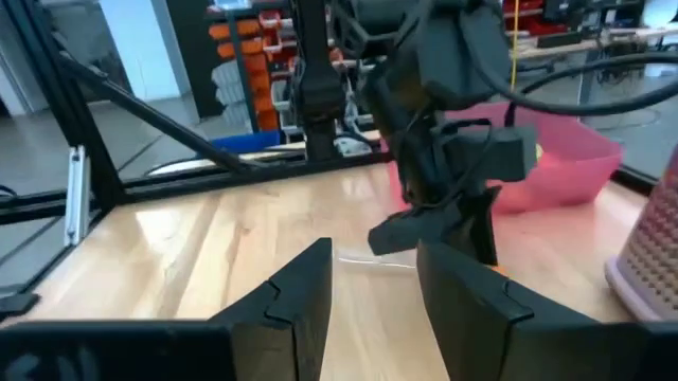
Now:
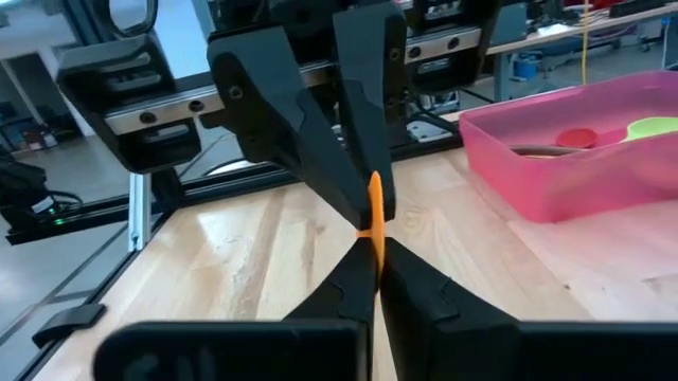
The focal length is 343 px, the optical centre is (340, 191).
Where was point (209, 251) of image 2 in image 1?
[144, 247]
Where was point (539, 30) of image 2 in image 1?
hidden
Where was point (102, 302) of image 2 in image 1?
[36, 291]
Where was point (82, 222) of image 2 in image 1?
[13, 215]
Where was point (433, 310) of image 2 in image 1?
on the gripper
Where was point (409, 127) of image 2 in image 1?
[335, 142]
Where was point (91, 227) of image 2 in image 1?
[24, 220]
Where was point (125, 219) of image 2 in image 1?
[62, 214]
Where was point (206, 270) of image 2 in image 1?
[140, 264]
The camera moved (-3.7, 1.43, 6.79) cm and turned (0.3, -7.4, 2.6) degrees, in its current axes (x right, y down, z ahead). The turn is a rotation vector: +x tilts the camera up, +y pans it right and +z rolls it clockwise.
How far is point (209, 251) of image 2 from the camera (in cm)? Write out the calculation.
Same point in image 1: (144, 247)
Lens distortion: small
Corrected for the turn = (144, 247) rotated by (-0.3, 7.4, -2.6) degrees = (201, 253)
Parallax in x = 201 - 209 = -8 px, too small to triangulate
Depth ≈ 38.5 cm
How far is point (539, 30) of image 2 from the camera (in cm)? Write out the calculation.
Same point in image 1: hidden, so can't triangulate
Depth ≈ 188.7 cm
